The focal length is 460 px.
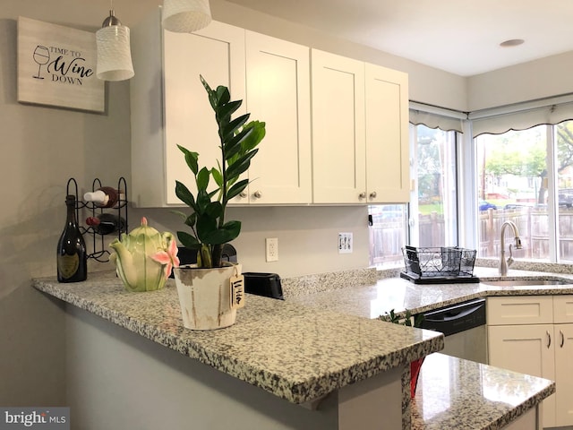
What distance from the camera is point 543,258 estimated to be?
340 cm

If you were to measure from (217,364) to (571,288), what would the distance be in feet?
8.42

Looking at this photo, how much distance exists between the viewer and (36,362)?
1.79 m

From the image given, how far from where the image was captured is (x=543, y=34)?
2.84m

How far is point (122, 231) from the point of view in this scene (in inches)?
76.7

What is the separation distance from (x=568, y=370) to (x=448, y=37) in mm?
2114

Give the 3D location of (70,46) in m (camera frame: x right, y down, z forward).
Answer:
(-0.87, -0.68, 1.85)

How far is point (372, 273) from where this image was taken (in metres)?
2.93

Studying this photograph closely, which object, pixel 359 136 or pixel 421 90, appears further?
pixel 421 90

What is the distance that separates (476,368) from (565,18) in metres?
2.29

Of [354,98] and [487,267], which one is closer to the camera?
[354,98]

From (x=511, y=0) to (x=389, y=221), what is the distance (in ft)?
5.08

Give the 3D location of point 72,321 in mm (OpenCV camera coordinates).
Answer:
(-826, 410, 1771)

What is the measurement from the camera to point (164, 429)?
117 centimetres

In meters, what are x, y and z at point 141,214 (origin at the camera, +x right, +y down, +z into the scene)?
(-0.64, 0.00, 2.03)

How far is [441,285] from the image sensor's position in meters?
2.81

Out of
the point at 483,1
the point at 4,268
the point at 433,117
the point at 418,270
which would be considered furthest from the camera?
the point at 433,117

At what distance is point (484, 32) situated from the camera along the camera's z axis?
280cm

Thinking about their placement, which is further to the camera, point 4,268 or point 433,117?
point 433,117

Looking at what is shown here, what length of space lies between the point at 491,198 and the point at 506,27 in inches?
56.2

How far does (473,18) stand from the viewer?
259cm

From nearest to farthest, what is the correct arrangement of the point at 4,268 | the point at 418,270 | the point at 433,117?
the point at 4,268
the point at 418,270
the point at 433,117

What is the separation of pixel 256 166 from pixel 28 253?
965 millimetres
